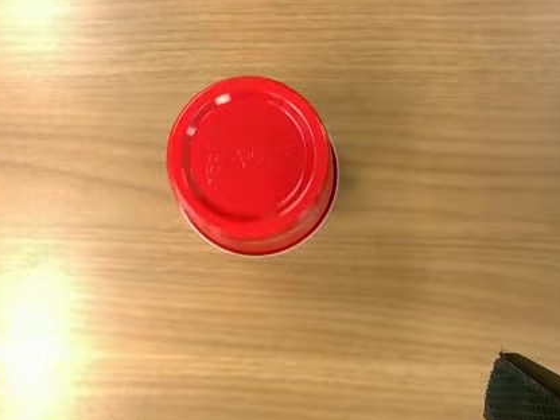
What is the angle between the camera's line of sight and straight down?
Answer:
1 deg
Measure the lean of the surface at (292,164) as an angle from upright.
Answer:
87 deg
